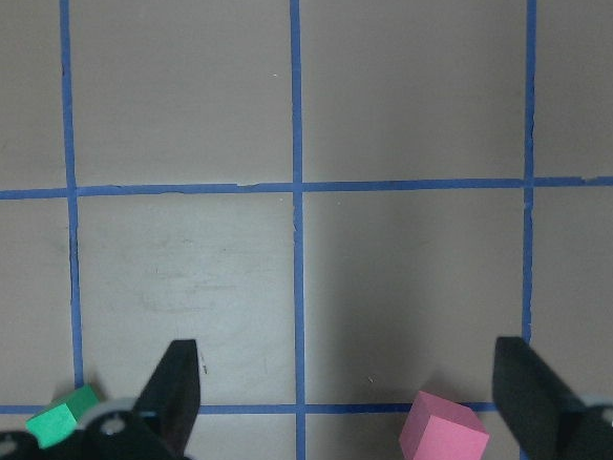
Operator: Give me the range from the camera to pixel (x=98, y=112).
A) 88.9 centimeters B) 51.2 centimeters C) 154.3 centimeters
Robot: B
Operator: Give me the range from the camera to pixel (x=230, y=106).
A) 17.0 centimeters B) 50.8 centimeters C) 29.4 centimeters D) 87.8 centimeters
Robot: B
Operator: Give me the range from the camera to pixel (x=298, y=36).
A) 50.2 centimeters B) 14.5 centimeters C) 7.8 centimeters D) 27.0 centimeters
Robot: A
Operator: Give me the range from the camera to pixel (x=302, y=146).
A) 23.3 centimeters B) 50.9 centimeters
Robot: B
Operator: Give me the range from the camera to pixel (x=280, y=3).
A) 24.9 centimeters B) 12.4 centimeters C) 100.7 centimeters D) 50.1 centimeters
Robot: D
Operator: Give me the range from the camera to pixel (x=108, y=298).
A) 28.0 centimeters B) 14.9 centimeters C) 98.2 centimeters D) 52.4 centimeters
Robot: D
